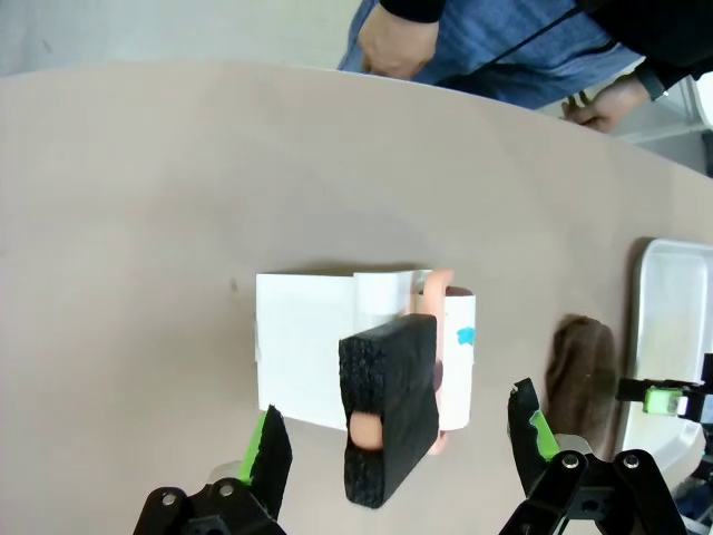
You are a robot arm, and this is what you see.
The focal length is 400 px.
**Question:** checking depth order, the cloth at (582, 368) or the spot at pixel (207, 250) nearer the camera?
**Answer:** The spot at pixel (207, 250) is nearer.

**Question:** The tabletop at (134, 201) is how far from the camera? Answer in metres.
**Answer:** The camera is 0.255m from the tabletop at (134, 201).

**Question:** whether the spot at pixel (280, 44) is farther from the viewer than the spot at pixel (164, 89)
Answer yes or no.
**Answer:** yes

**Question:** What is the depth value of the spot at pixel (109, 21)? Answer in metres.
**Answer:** It's roughly 0.894m from the lens.

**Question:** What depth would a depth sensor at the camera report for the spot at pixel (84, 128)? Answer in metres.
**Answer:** About 0.238m from the camera.

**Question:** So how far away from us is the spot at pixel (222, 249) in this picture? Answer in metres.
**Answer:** Roughly 0.278m.

